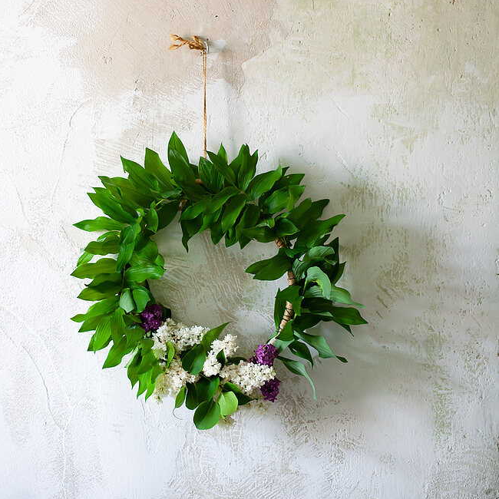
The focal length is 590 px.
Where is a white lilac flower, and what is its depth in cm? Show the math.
Pixel: (247, 375)
Edge pixels: (219, 375), (274, 375)
Apparent span = 274 - 219 = 55 px
True span ~ 7.3 cm
Depth = focal length * true span / apparent span = 590 * 7.3 / 55 = 78.3 cm
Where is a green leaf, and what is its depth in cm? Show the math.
Pixel: (98, 224)
Edge pixels: (73, 225), (122, 223)
Apparent span = sqrt((122 - 73)**2 + (225 - 223)**2) = 49 px
True span ~ 6.7 cm
Depth = focal length * true span / apparent span = 590 * 6.7 / 49 = 80.7 cm
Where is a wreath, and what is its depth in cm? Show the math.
Pixel: (231, 222)
Edge pixels: (89, 194), (345, 361)
Apparent span = sqrt((345 - 89)**2 + (361 - 194)**2) = 306 px
True span ~ 41.3 cm
Depth = focal length * true span / apparent span = 590 * 41.3 / 306 = 79.6 cm
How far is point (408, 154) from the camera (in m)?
0.87
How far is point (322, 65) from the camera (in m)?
0.87
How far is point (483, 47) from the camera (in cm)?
86.7
